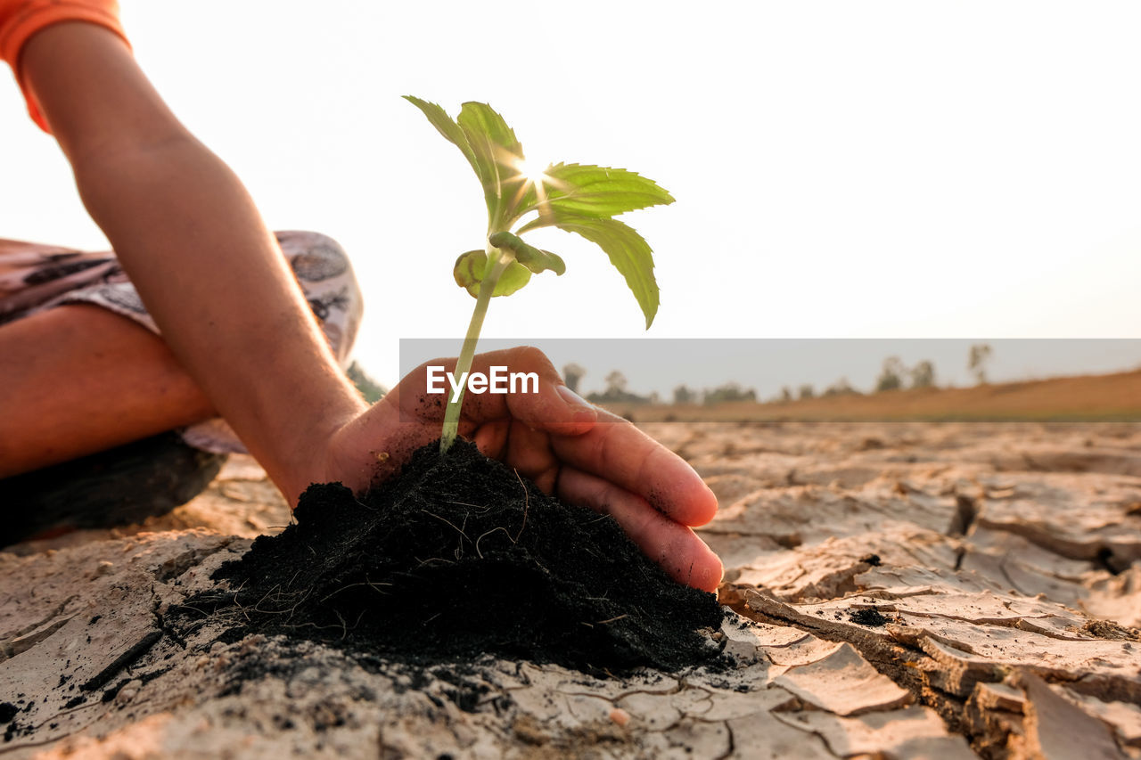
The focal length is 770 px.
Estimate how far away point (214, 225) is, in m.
0.42
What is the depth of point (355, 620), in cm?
27.8
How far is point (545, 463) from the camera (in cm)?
38.8
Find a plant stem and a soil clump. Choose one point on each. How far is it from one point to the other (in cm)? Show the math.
Plant stem: pixel (471, 346), depth ~ 32.5 cm
Soil clump: pixel (463, 578), depth ~ 28.6 cm
Gap in the image plane ~ 8.8 cm
Depth gap = 32.5 - 28.6 = 3.9 cm
Straight-line distance = sqrt(gap in the image plane**2 + depth gap**2) = sqrt(8.8**2 + 3.9**2) = 9.6 cm
